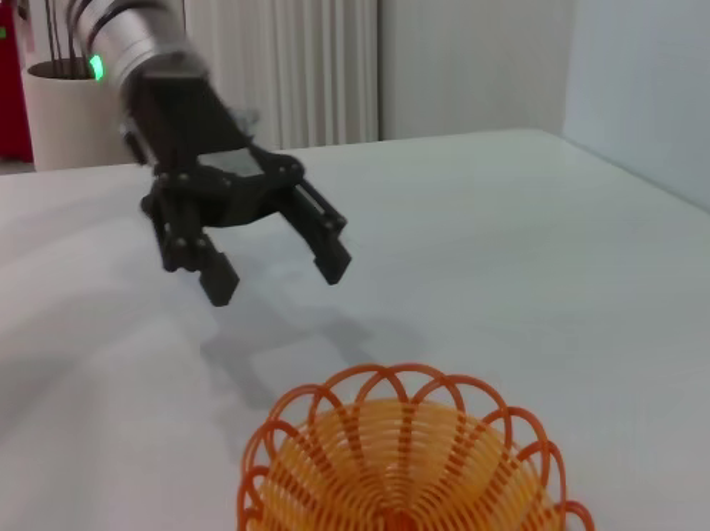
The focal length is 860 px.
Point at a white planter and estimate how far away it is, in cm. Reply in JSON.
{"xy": [70, 109], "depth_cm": 238.7}
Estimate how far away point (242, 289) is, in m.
0.596
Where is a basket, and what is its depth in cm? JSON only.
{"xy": [412, 461], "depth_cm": 38.4}
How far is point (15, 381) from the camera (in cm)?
48.7
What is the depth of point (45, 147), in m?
2.444
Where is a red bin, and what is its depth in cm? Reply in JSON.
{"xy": [2, 82], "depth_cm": 282.3}
